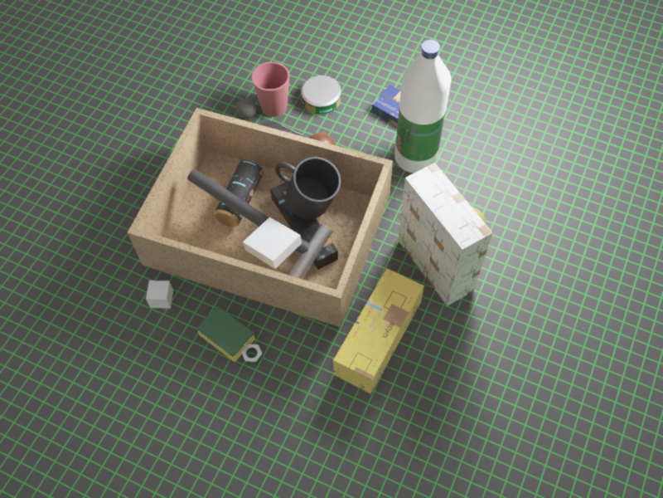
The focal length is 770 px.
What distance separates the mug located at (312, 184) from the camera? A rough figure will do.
Roughly 150cm from the viewpoint.
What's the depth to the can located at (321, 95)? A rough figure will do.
Depth: 164cm.
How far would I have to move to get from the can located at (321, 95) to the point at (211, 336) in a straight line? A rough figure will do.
~58cm
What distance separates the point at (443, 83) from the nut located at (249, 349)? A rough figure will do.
Just about 59cm.
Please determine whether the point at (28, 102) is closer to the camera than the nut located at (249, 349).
no
